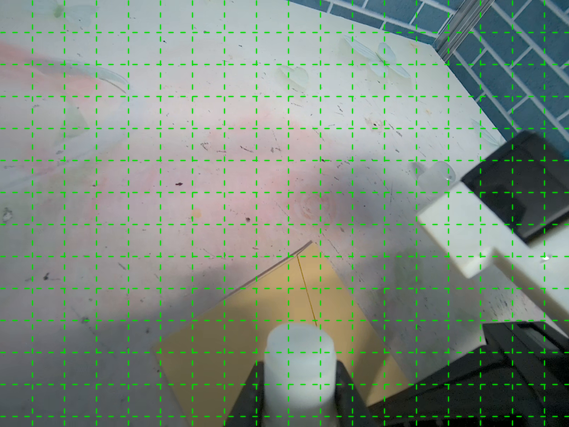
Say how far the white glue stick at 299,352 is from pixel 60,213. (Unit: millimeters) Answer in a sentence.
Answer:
The direct distance between the white glue stick at 299,352 and pixel 60,213 works out to 144 mm.
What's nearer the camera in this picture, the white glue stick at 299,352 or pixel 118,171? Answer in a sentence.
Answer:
Of the white glue stick at 299,352 and pixel 118,171, the shallower in depth is the white glue stick at 299,352.
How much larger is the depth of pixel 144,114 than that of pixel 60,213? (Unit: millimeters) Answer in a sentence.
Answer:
The distance from the camera to pixel 144,114 exceeds that to pixel 60,213 by 50 mm.
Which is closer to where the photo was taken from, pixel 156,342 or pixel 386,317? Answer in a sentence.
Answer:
Of pixel 156,342 and pixel 386,317, the shallower in depth is pixel 156,342.
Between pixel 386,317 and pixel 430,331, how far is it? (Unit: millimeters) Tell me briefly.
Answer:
Straight-line distance, pixel 430,331 to pixel 386,317: 40 mm.
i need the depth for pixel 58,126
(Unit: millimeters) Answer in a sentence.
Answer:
The range from the camera to pixel 58,126 is 158 mm.
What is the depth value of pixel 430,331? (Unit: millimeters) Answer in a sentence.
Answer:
The camera is separated from pixel 430,331 by 169 mm.
